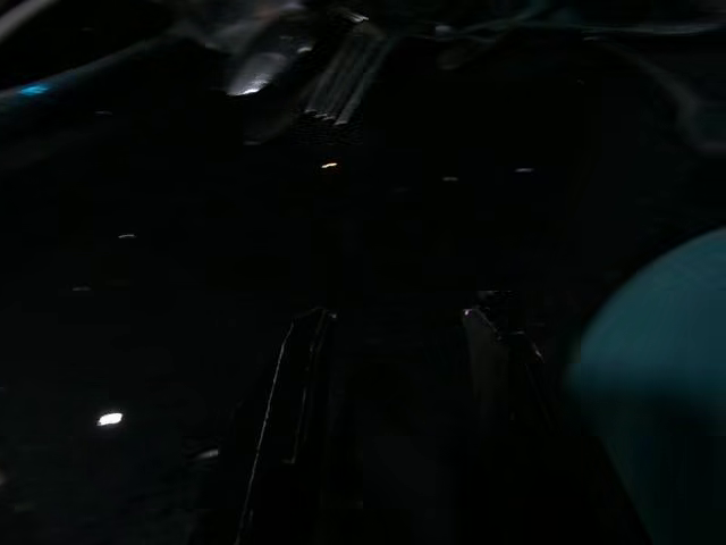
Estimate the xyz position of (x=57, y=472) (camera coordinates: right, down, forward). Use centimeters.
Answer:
(-9.6, 6.4, 14.4)

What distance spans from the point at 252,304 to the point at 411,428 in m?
0.073

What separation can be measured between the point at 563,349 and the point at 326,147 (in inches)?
5.25

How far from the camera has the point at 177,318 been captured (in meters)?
0.166

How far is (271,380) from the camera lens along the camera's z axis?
0.080m

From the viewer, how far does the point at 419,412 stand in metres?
0.133

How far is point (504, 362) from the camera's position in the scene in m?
0.082

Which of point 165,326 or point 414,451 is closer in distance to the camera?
point 414,451

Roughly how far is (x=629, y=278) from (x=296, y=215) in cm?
13.2

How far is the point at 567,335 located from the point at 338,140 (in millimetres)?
130

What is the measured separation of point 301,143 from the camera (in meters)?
0.214

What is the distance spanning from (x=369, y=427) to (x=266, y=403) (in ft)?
0.217

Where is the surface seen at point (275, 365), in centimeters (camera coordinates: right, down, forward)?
(-1.6, 1.7, 8.4)

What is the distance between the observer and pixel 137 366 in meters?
0.156

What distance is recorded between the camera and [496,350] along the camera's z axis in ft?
0.284

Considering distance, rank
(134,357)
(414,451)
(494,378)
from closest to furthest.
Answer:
(494,378)
(414,451)
(134,357)

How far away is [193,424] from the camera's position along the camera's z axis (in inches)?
5.36

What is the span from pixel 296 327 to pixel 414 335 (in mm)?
66

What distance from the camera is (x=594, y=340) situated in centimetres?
15.0

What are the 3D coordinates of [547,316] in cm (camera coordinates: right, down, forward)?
(6.4, 1.6, 15.8)

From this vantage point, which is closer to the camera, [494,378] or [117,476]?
[494,378]

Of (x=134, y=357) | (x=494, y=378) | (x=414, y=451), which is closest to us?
(x=494, y=378)
